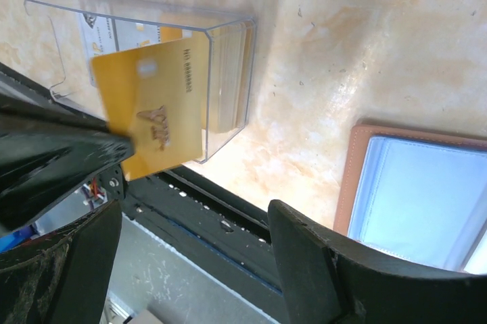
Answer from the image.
**Question:** I need the width of the yellow card located at x=151, y=77.
**Answer:** 6.1 cm

